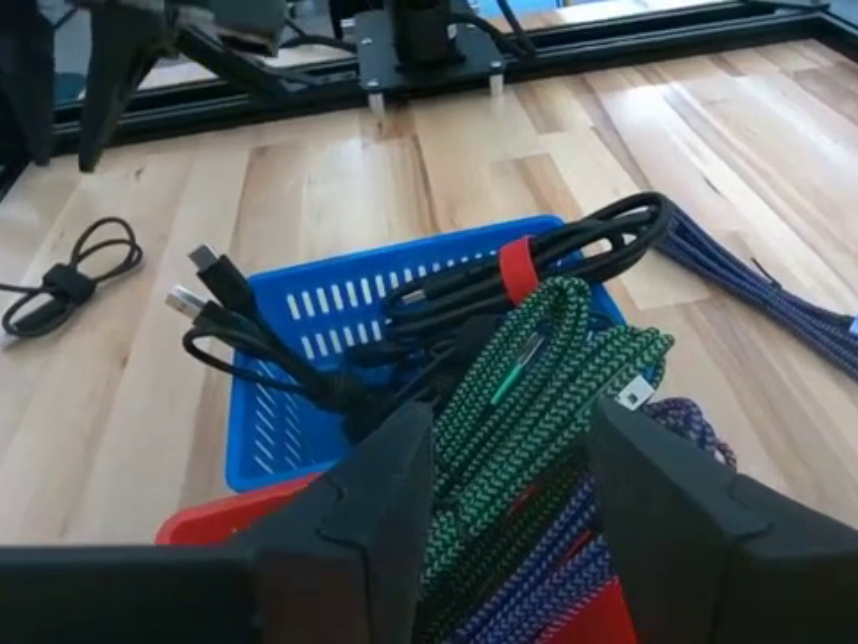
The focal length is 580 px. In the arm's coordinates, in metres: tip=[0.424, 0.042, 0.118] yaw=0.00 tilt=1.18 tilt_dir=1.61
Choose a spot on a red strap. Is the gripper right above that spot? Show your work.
Red strap: pixel (519, 271)
Where the gripper would land: (523, 571)
Offset right in the picture ~ 0.007 m
Offset up in the picture ~ 0.114 m
Picture right, in the arm's axes = (cos(yaw), sin(yaw)) = (cos(0.00), sin(0.00)) = (1.000, 0.000)
Picture up, in the arm's axes = (-sin(yaw), cos(yaw)) = (0.000, 1.000)
Move = offset right * picture right + offset up * picture up = 0.007 * (1.000, 0.000) + 0.114 * (0.000, 1.000) = (0.007, 0.114) m
New position = tip + move = (0.424, 0.042) + (0.007, 0.114) = (0.431, 0.156) m
Distance to move = sqrt(0.007**2 + 0.114**2) = 0.114 m
Lined up (within 0.02 m)? 0.114 >= 0.02, so no
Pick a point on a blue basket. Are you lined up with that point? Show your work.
Blue basket: pixel (319, 296)
Where the gripper would land: (523, 571)
Offset right in the picture ~ -0.084 m
Offset up in the picture ~ 0.139 m
Picture right, in the arm's axes = (cos(yaw), sin(yaw)) = (cos(0.00), sin(0.00)) = (1.000, 0.000)
Picture up, in the arm's axes = (-sin(yaw), cos(yaw)) = (0.000, 1.000)
Move = offset right * picture right + offset up * picture up = -0.084 * (1.000, 0.000) + 0.139 * (0.000, 1.000) = (-0.084, 0.139) m
New position = tip + move = (0.424, 0.042) + (-0.084, 0.139) = (0.340, 0.181) m
Distance to move = sqrt((-0.084)**2 + 0.139**2) = 0.162 m
Lined up (within 0.02 m)? 0.162 >= 0.02, so no
